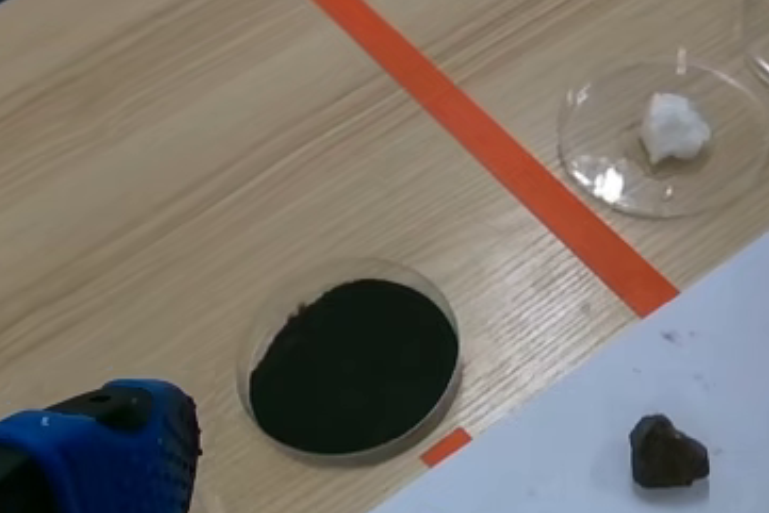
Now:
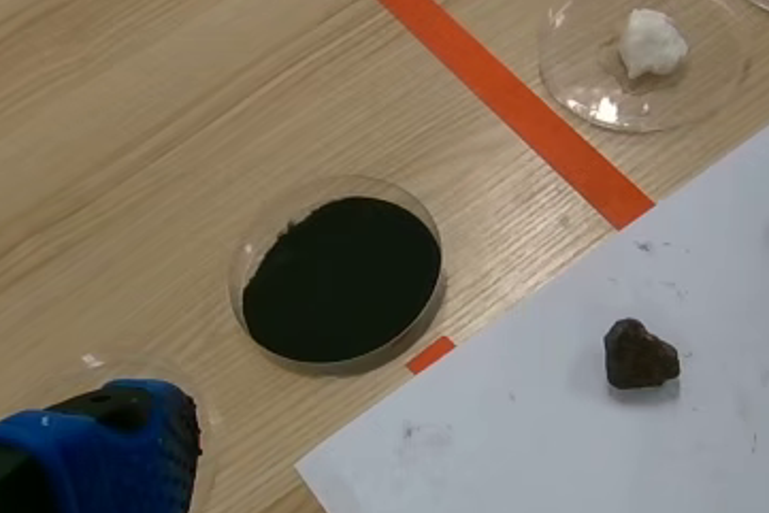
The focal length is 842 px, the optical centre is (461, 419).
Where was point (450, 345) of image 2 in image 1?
[466, 438]
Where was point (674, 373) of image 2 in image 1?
[703, 472]
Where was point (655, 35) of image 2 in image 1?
[677, 120]
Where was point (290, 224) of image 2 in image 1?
[301, 306]
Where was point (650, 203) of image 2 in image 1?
[675, 291]
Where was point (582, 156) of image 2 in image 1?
[604, 241]
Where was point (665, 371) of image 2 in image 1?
[694, 470]
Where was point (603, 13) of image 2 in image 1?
[624, 97]
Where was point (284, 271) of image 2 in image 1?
[293, 355]
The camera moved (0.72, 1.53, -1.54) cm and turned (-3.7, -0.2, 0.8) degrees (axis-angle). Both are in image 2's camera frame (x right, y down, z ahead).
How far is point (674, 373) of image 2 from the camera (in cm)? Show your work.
Same point in image 1: (703, 472)
Lens distortion: small
With the camera's turn undone = (703, 472) rotated by (3.7, 0.2, -0.8) degrees = (706, 414)
Parallax in y = 414 - 373 = 41 px
Pixels from centre = 414 - 419 = -5 px
Depth = (focal length * move down - pixels from centre * move ahead) / parallax = (842 * 1.53 - (-5) * (-1.54)) / 41 = (1288.26 - 7.7) / 41 = 1280.56 / 41 = 31.2 cm
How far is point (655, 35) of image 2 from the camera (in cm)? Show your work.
Same point in image 1: (677, 120)
Lens distortion: small
With the camera's turn undone = (677, 120) rotated by (3.7, 0.2, -0.8) degrees = (681, 54)
Parallax in x = 681 - 655 = 26 px
Pixels from centre = 681 - 461 = 220 px
Depth = (focal length * move right - pixels from centre * move ahead) / parallax = (842 * 0.72 - 220 * (-1.54)) / 26 = (606.24 - (-338.8)) / 26 = 945.04 / 26 = 36.3 cm
